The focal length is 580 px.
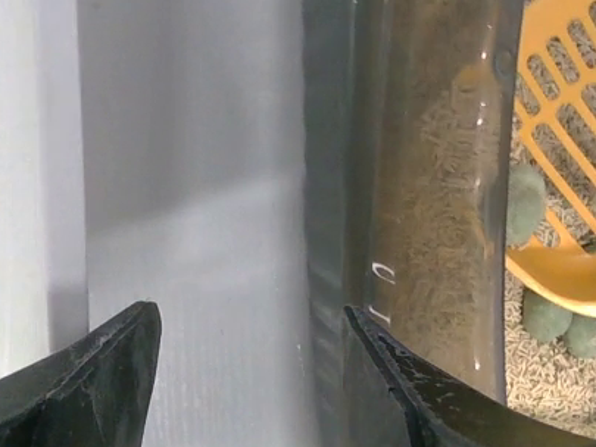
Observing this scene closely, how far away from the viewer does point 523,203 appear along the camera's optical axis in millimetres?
239

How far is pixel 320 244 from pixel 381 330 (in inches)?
4.48

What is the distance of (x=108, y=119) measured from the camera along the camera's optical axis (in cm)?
19.3

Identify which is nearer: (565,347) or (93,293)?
(93,293)

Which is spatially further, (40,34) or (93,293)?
(93,293)

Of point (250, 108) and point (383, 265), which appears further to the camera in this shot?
point (250, 108)

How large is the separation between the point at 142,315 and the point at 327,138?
0.124m

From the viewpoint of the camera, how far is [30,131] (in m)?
0.182

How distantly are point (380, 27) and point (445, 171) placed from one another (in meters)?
0.043

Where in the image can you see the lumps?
(567, 321)

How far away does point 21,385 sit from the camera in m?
0.089

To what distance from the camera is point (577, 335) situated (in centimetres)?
29.3

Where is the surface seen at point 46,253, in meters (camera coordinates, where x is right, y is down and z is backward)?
(-0.085, 0.010, -0.190)

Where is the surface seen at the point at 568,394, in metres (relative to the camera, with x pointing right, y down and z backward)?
(0.142, 0.090, -0.303)

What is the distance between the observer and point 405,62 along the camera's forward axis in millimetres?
157

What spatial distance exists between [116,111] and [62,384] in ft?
0.409

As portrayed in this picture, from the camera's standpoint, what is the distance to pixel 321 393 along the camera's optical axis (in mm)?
256

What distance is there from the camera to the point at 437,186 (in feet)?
0.526
